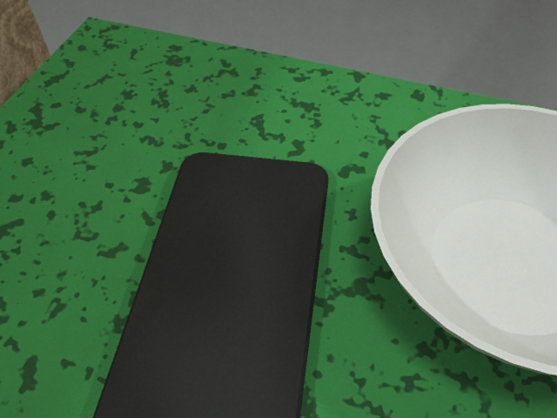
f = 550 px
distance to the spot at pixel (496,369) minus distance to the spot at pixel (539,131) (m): -0.040
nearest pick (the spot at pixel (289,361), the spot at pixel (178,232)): spot at pixel (289,361)
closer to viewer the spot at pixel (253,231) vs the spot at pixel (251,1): spot at pixel (253,231)
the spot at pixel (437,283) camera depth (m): 0.232
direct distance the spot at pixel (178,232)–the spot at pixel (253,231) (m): 0.034
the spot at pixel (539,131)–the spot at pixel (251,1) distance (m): 1.759
